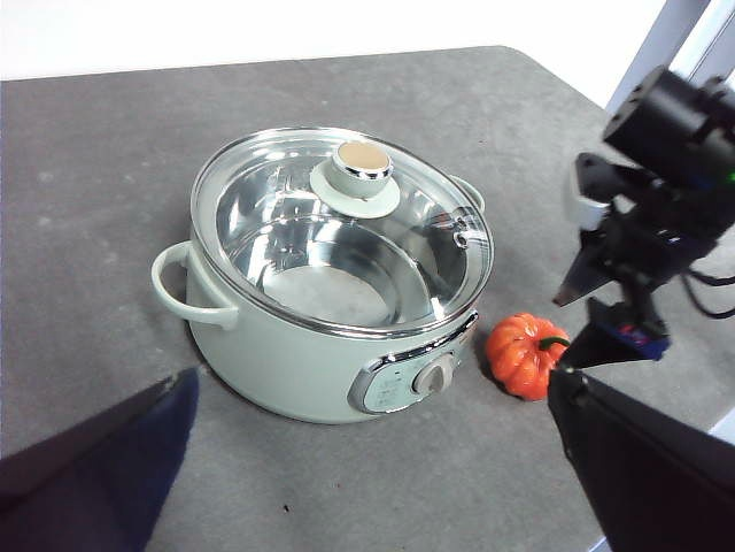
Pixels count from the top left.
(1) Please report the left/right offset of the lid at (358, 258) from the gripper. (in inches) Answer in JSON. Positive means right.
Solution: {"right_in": -0.7}
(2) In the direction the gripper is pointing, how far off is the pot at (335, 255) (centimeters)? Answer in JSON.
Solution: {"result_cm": 40.6}
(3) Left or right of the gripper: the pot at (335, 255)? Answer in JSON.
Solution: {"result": "left"}
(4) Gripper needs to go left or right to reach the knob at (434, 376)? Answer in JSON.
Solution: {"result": "right"}
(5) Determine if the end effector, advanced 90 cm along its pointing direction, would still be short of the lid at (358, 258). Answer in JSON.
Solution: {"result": false}
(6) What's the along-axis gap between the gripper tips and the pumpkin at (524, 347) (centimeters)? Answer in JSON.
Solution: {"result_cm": 31.0}
